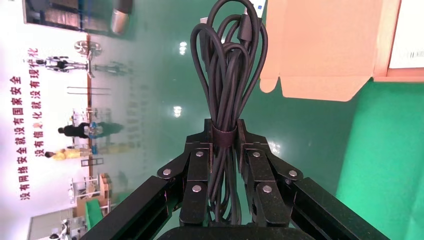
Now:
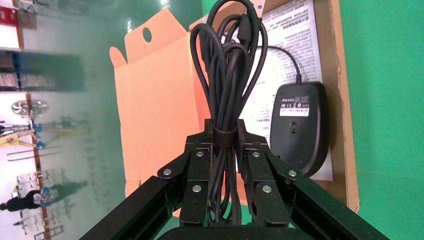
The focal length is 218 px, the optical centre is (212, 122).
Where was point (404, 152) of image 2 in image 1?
out of view
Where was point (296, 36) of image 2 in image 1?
out of view
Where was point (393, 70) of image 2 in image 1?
out of view
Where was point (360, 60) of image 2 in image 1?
out of view
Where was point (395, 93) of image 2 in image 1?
out of view
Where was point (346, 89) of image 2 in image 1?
out of view
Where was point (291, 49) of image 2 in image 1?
out of view
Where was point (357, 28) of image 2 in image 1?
out of view
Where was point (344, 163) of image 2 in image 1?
out of view
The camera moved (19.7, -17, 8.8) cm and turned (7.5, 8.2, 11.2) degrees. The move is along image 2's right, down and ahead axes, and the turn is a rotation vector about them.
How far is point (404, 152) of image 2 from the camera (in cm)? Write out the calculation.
In image 1: out of view, so can't triangulate
Estimated depth ≈ 19.0 cm
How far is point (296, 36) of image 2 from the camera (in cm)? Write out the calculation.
In image 1: out of view, so can't triangulate
Estimated depth ≈ 23.7 cm
